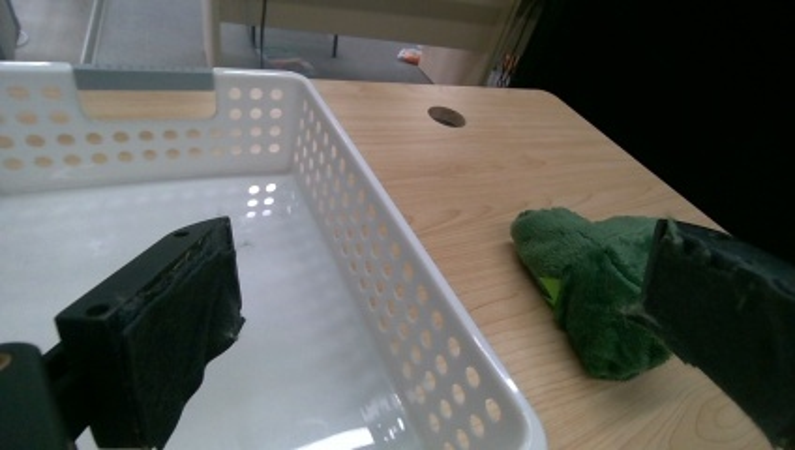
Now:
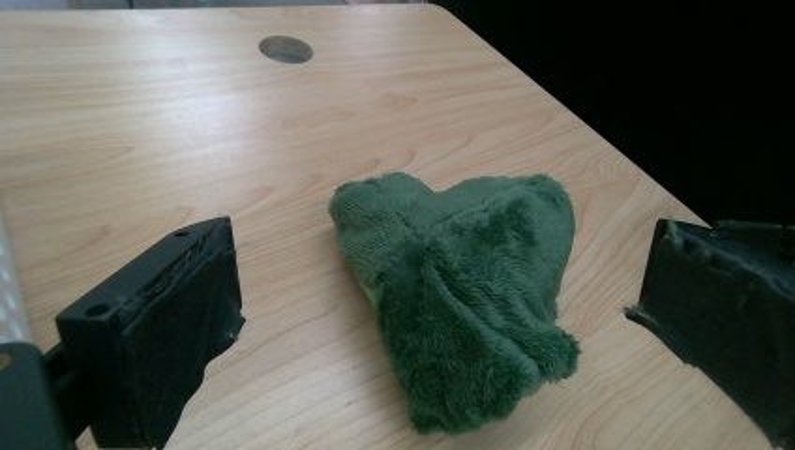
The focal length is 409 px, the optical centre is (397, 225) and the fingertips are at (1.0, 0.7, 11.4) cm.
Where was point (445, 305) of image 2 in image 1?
[623, 285]
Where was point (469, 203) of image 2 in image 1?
[627, 228]
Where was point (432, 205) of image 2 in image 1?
[600, 227]
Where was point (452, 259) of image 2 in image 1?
[624, 259]
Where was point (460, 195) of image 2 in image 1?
[617, 224]
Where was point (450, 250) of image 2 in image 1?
[622, 253]
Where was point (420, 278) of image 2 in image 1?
[601, 269]
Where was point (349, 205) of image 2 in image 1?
[534, 223]
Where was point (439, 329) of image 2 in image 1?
[618, 299]
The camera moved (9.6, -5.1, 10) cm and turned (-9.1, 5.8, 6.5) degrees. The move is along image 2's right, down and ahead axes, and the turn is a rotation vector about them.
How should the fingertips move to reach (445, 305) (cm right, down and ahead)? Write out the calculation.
Match in image 1: (623, 285)
Lens distortion: small
Without the rotation = (623, 285) rotated by (9.1, -5.8, -6.5) degrees = (572, 196)
Parallax in x = 572 − 445 = 127 px
Pixels from centre = 572 − 397 = 175 px
Depth = (focal length × move right − pixels from centre × move ahead) / parallax = (409 × 9.6 − 175 × 10) / 127 = (3926.4 − 1750) / 127 = 2176.4 / 127 = 17.1 cm
Right of the camera = (x − centre x) × depth / focal length = (445 − 397) × 17.1 / 409 = 2.0 cm
Down from the camera = (y − centre y) × depth / focal length = (305 − 225) × 17.1 / 409 = 3.3 cm
From the fingertips = (right, down, depth) − fingertips = (2.0, 3.3, 17.1) − (1.0, 0.7, 11.4) = (1.0, 2.6, 5.7) cm
Is that point where the fingertips would close? no
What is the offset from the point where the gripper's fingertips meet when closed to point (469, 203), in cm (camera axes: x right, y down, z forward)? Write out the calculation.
Match in image 1: (627, 228)
Lens distortion: small
Without the rotation = (627, 228) rotated by (9.1, -5.8, -6.5) degrees = (574, 141)
Parallax in x = 574 − 469 = 105 px
Pixels from centre = 574 − 397 = 177 px
Depth = (focal length × move right − pixels from centre × move ahead) / parallax = (409 × 9.6 − 177 × 10) / 105 = (3926.4 − 1770) / 105 = 2156.4 / 105 = 20.5 cm
Right of the camera = (x − centre x) × depth / focal length = (469 − 397) × 20.5 / 409 = 3.6 cm
Down from the camera = (y − centre y) × depth / focal length = (203 − 225) × 20.5 / 409 = -1.1 cm
From the fingertips = (right, down, depth) − fingertips = (3.6, -1.1, 20.5) − (1.0, 0.7, 11.4) = (2.6, -1.8, 9.1) cm
Is that point where the fingertips would close? no
